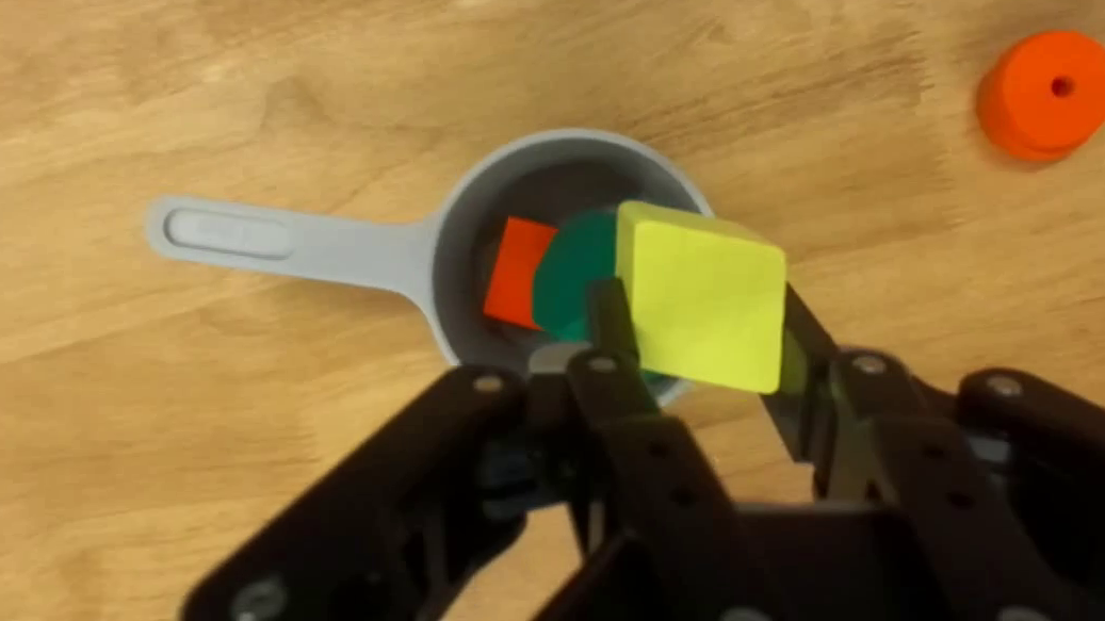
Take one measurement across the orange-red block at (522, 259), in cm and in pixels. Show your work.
Real size ≈ 3.3 cm
Opposite edges: (510, 323), (530, 220)
Size in the image = sqrt((530 - 510)^2 + (323 - 220)^2) = 105 px
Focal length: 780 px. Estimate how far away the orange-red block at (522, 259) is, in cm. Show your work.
Distance = focal length * real size / size in the image = 780 * 3.3 / 105 = 24.5 cm
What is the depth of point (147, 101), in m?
0.286
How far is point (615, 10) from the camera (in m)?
0.275
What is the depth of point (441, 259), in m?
0.233
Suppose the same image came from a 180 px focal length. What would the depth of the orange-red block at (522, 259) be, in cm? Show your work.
Distance = focal length * real size / size in the image = 180 * 3.3 / 105 = 5.7 cm
